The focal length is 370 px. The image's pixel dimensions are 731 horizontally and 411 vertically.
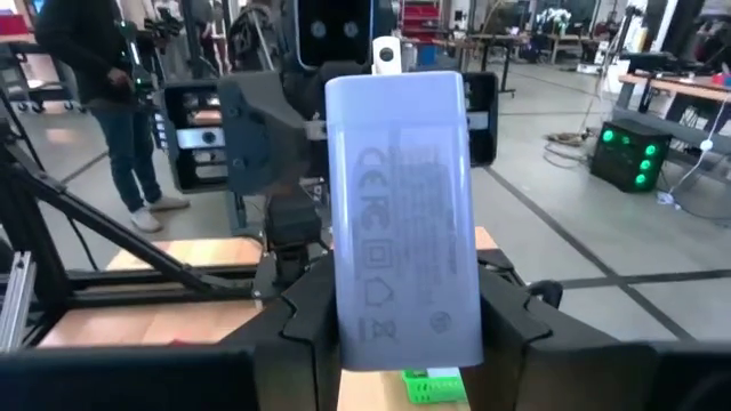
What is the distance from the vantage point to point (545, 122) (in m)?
4.754

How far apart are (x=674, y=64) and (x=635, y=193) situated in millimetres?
1074

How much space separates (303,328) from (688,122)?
3878 mm

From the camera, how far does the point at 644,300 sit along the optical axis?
1838 millimetres

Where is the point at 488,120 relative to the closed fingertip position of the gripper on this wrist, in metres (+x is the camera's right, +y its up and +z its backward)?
(0.065, 0.068, -0.114)

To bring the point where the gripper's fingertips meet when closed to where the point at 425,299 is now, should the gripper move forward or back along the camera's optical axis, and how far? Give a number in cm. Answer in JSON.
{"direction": "back", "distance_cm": 3.7}

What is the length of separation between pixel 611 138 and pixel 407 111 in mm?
3699

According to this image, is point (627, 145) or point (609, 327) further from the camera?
point (627, 145)

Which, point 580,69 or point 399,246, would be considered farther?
point 580,69

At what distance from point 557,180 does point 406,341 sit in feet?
11.604

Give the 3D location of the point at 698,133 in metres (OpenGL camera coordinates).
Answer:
(2.379, 0.497, -2.610)

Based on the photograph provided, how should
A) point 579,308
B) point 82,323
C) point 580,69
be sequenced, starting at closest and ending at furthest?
point 82,323 < point 579,308 < point 580,69

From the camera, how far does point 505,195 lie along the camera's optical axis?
2.934m

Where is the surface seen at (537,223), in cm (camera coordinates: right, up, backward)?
(119.5, -13.9, -254.4)

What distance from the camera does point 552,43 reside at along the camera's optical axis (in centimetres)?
553.2

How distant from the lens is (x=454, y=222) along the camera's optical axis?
7.2cm

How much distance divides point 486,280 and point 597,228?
2862 millimetres

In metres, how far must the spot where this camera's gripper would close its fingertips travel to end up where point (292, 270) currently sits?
0.502

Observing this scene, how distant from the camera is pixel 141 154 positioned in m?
2.344

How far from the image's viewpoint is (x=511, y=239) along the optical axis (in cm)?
236.1

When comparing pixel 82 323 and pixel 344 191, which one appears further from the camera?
pixel 82 323

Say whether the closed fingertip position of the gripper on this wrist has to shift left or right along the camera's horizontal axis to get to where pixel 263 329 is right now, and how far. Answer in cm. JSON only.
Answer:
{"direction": "left", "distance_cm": 2.7}

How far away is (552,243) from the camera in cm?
230.7

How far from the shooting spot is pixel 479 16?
5.604 metres

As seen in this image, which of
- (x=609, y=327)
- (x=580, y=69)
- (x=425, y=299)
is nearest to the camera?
(x=425, y=299)

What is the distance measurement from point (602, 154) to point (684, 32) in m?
1.161

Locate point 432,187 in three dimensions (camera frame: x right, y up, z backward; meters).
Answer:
(0.013, 0.003, -0.072)
